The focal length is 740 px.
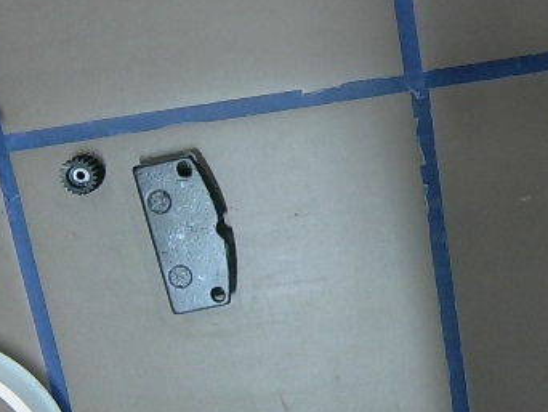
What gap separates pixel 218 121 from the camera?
42.0cm

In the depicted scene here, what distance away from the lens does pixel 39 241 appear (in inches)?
17.87

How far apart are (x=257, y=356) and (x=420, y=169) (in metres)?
0.149

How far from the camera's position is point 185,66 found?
1.365 feet

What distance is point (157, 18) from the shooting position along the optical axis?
16.22 inches

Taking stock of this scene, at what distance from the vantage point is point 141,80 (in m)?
0.422

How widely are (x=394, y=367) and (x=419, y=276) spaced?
0.059 meters

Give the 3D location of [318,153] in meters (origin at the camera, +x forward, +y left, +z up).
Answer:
(0.416, -0.025, 0.030)

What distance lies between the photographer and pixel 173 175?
0.422 meters

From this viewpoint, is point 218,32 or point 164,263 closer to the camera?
point 218,32

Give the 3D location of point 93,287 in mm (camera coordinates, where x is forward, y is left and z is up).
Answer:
(456, 105, -48)

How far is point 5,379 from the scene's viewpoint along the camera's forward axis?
46.0cm

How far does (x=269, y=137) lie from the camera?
41.8 centimetres

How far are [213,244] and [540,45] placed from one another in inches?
8.32

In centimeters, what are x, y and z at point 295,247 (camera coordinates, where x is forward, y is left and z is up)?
(43.1, -1.3, -2.4)

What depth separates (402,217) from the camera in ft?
1.369

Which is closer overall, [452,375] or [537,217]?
[537,217]

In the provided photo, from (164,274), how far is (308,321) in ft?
0.287

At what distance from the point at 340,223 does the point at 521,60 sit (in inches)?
5.32

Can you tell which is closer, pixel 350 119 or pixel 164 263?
pixel 350 119

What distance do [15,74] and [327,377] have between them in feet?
0.817
